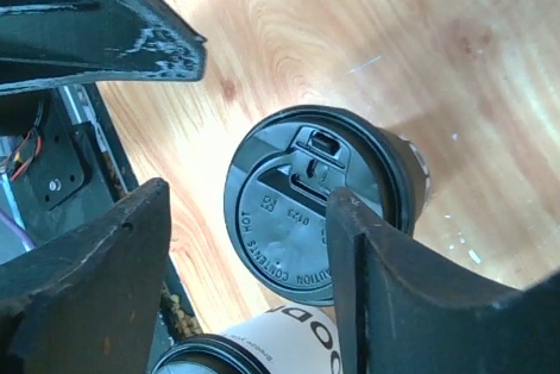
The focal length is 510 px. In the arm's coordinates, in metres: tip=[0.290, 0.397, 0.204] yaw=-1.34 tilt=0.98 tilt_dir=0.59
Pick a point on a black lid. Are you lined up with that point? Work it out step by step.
Black lid: pixel (312, 150)
Going straight down, the gripper lands at: (404, 161)
Error right in the image ≈ -0.009 m
Error up in the image ≈ 0.009 m
Image right, in the arm's axes = (cos(yaw), sin(yaw)) = (cos(-1.34), sin(-1.34)) = (0.229, -0.973)
Image up, in the arm's axes = (-sin(yaw), cos(yaw)) = (0.973, 0.229)
Move = error right * image right + error up * image up = -0.009 * (0.229, -0.973) + 0.009 * (0.973, 0.229) = (0.007, 0.011) m
Goal = tip + move = (0.290, 0.397) + (0.007, 0.011) = (0.297, 0.408) m
Length of the move = sqrt(0.007^2 + 0.011^2) = 0.013 m
Lined up (within 0.02 m)? 0.013 < 0.02, so yes
